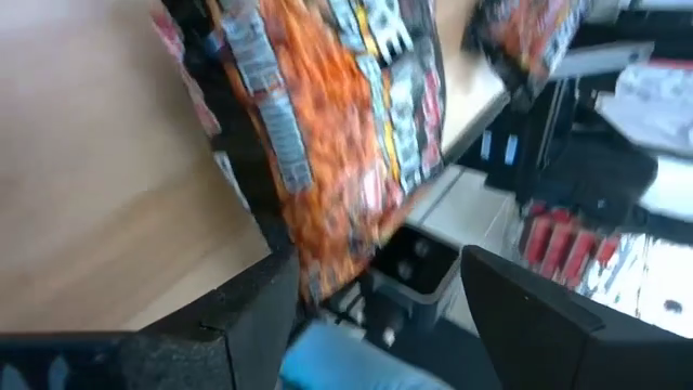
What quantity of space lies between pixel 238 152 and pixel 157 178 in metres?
0.027

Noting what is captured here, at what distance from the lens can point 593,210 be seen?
0.547 metres

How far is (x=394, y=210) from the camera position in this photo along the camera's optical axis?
0.502 ft

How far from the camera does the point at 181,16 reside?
7.5 cm

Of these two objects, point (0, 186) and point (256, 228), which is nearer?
point (0, 186)

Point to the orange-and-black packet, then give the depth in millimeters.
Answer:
(336, 131), 103 millimeters

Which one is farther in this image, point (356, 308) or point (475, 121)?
point (475, 121)

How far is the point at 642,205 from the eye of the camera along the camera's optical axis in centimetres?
53.9

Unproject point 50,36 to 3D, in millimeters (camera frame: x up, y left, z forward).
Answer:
(34, 62, 72)

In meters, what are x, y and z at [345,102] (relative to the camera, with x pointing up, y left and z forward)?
(0.028, 0.001, 0.103)

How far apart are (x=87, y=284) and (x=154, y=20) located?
0.071 meters

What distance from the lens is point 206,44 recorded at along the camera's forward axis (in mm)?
78

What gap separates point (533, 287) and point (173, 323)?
71 millimetres

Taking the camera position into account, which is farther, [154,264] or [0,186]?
[154,264]

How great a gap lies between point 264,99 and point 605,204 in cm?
62.1

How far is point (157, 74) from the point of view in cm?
9.1

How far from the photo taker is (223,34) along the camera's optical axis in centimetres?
7.7

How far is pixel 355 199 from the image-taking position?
0.122 meters
